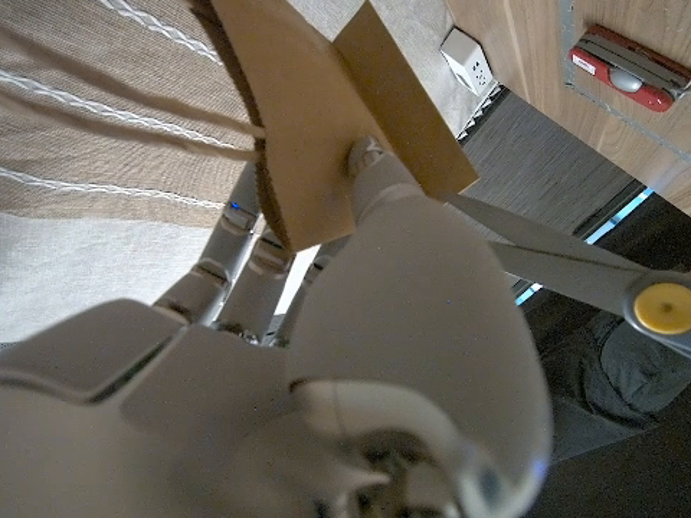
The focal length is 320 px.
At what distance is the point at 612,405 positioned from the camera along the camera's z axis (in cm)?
129.2

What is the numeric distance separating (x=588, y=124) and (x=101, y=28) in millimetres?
748

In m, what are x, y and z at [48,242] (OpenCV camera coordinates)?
(-0.426, -0.021, 0.441)

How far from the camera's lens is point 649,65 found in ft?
1.10

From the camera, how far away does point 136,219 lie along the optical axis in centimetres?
50.2

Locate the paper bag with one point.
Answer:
(327,130)

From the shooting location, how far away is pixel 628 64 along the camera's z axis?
1.125 ft

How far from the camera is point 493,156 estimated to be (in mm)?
2030

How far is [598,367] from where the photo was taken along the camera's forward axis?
4.364 feet

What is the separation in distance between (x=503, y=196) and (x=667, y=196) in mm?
1465

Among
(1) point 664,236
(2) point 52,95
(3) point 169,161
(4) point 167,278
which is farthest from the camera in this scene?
(1) point 664,236

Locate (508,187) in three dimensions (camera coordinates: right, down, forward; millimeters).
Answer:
(980, -394, 1993)

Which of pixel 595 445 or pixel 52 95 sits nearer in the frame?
pixel 52 95

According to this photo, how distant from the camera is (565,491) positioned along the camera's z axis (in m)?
1.69

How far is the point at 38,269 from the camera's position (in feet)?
1.50

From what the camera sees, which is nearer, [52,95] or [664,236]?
[52,95]

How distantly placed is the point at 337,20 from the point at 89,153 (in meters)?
0.40

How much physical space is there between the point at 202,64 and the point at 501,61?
1.853ft
